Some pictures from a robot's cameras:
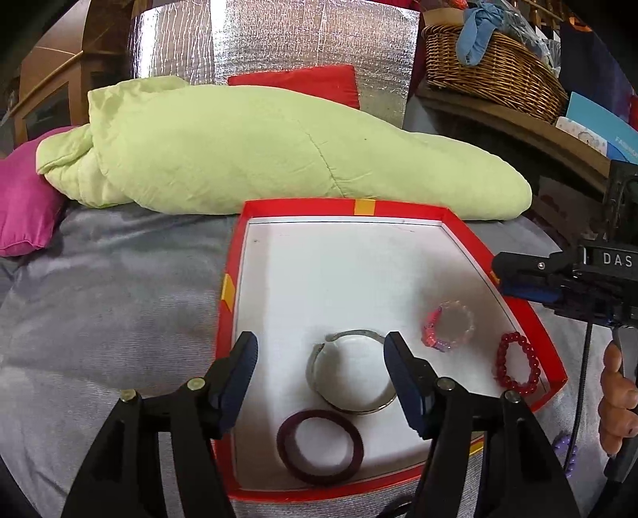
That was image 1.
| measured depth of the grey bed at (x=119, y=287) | 20 centimeters |
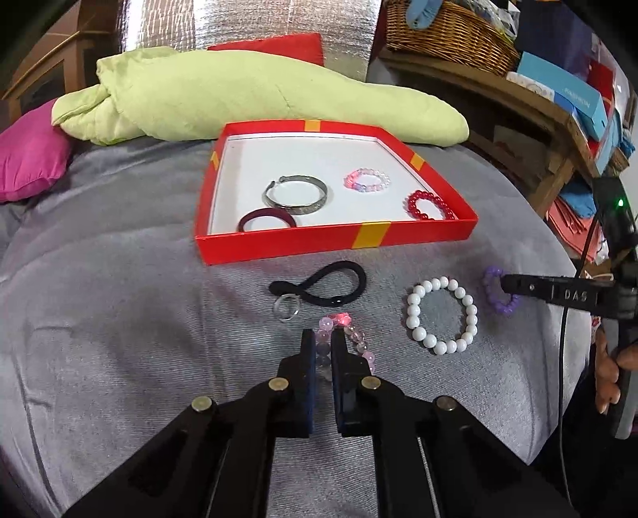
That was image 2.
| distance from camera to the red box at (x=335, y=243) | 19 centimeters |
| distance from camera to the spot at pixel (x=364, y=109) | 34 centimeters |
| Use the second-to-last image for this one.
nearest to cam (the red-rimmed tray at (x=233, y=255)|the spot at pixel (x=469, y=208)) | the red-rimmed tray at (x=233, y=255) |
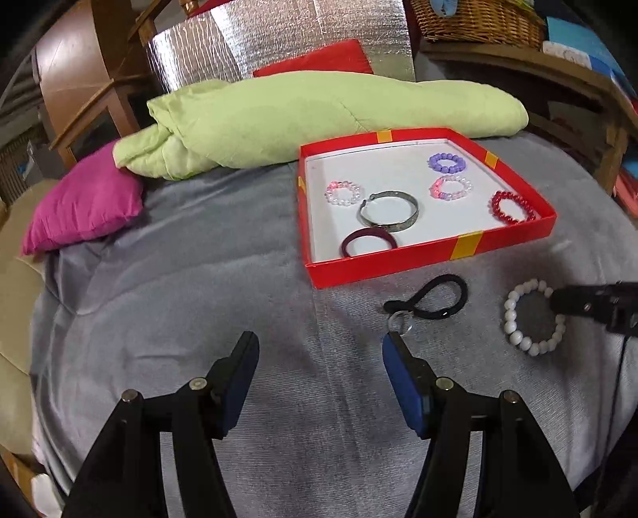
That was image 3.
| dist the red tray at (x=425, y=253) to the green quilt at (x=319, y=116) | 29 centimeters |
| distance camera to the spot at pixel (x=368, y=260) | 18 centimeters |
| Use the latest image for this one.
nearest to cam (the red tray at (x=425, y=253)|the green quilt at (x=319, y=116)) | the red tray |
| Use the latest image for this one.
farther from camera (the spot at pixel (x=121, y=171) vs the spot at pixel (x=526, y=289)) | the spot at pixel (x=121, y=171) |
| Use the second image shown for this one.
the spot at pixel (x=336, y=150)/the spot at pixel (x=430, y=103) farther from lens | the spot at pixel (x=430, y=103) |
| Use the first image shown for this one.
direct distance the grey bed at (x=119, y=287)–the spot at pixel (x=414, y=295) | 30 centimeters |
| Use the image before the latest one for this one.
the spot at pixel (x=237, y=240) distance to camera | 17 centimeters |
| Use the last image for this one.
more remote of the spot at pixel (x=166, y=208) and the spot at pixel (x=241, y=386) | the spot at pixel (x=166, y=208) |
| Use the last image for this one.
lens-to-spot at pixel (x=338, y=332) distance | 17 centimeters |
